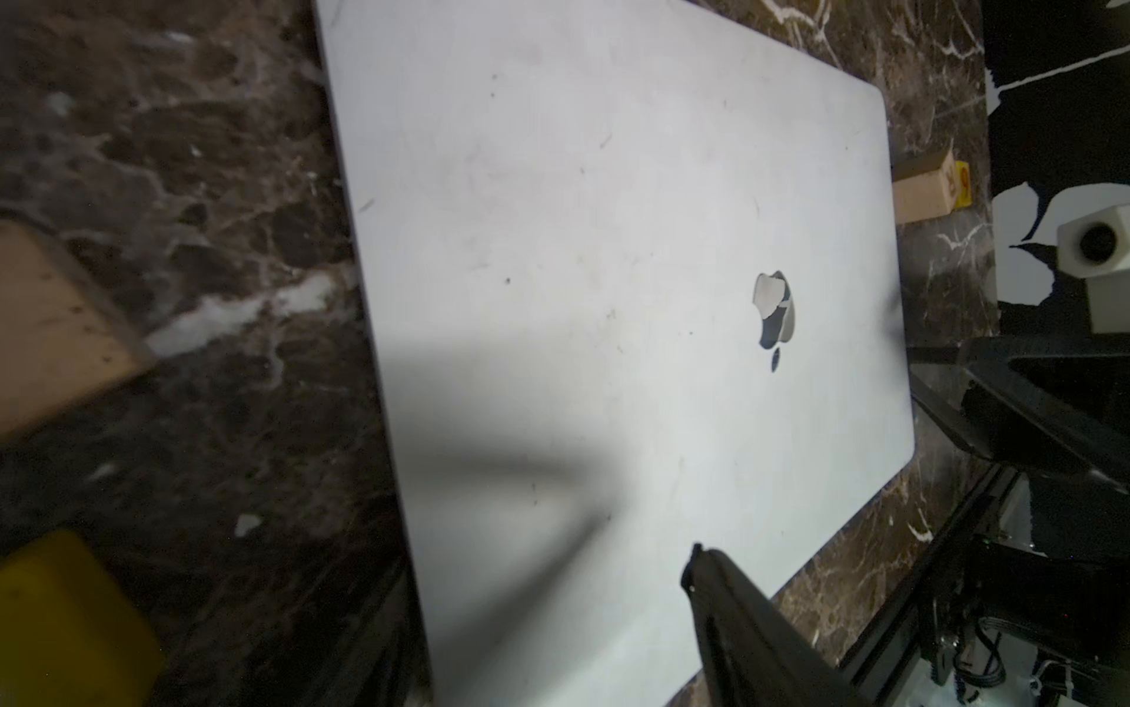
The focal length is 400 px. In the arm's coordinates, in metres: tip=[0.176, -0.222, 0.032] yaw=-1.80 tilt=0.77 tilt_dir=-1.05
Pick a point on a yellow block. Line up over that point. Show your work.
Yellow block: at (92, 671)
Going straight down, the gripper lands at: (534, 551)
Offset right in the image ≈ -0.078 m
Offset up in the image ≈ 0.003 m
Image right, in the arm's axes = (cos(yaw), sin(yaw)) = (cos(-1.80), sin(-1.80)) = (-0.227, -0.974)
Image up, in the arm's axes = (-sin(yaw), cos(yaw)) = (0.974, -0.227)
Move = offset right · image right + offset up · image up = -0.078 · (-0.227, -0.974) + 0.003 · (0.974, -0.227) = (0.021, 0.075) m
New position = tip + move = (0.176, -0.222) + (0.021, 0.075) = (0.197, -0.147) m
Distance to move = √(0.021² + 0.075²) = 0.078 m
Already lined up (within 0.02 m)? 0.078 ≥ 0.02, so no
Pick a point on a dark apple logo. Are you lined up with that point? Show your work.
Dark apple logo: at (774, 305)
Going straight down, the gripper lands at: (534, 551)
Offset right in the image ≈ 0.112 m
Offset up in the image ≈ 0.067 m
Image right, in the arm's axes = (cos(yaw), sin(yaw)) = (cos(-1.80), sin(-1.80)) = (-0.227, -0.974)
Image up, in the arm's axes = (-sin(yaw), cos(yaw)) = (0.974, -0.227)
Move = offset right · image right + offset up · image up = 0.112 · (-0.227, -0.974) + 0.067 · (0.974, -0.227) = (0.040, -0.124) m
New position = tip + move = (0.176, -0.222) + (0.040, -0.124) = (0.216, -0.346) m
Distance to move = √(0.040² + (-0.124)²) = 0.130 m
Lined up (within 0.02 m)? 0.130 ≥ 0.02, so no
